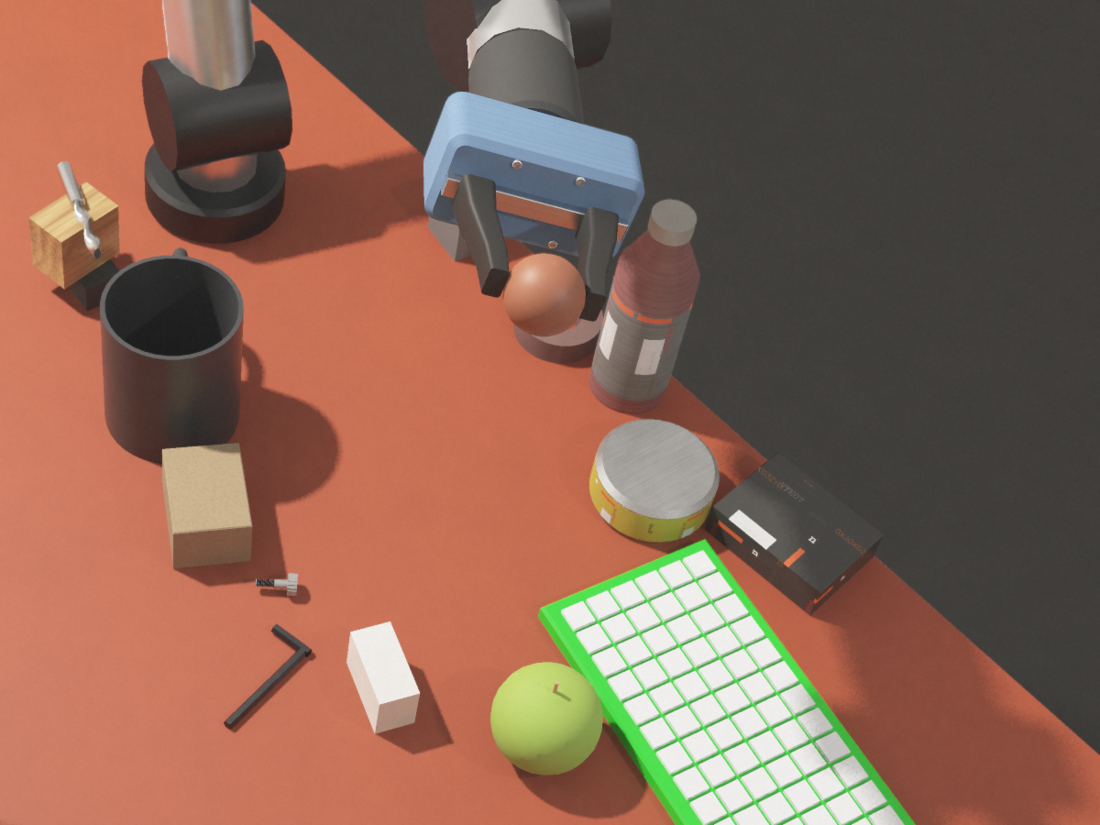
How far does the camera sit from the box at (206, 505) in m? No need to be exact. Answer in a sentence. The box at (206, 505) appears at a camera distance of 1.2 m.
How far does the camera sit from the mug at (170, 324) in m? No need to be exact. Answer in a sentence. The mug at (170, 324) appears at a camera distance of 1.3 m.
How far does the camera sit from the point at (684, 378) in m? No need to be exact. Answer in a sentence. The point at (684, 378) appears at a camera distance of 2.6 m.
